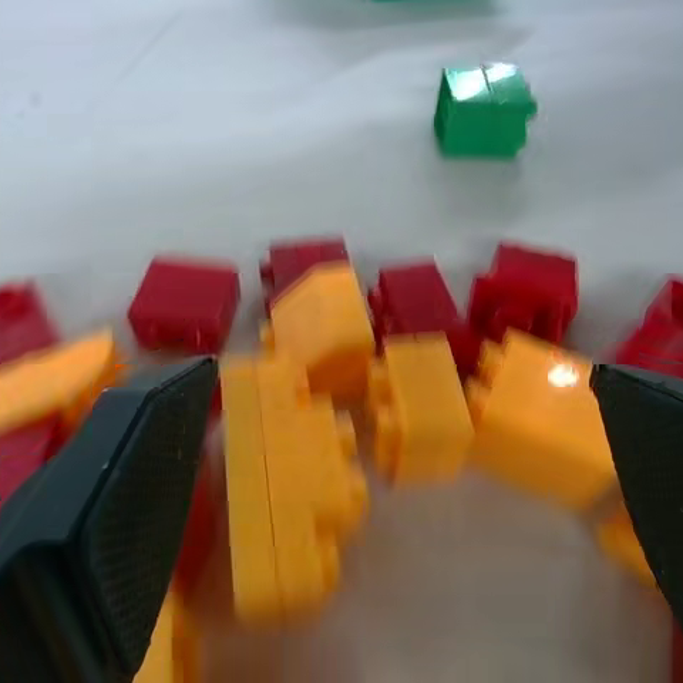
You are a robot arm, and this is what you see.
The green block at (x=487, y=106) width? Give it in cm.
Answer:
It measures about 4.4 cm.
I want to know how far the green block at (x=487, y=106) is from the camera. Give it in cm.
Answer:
Roughly 24.2 cm.
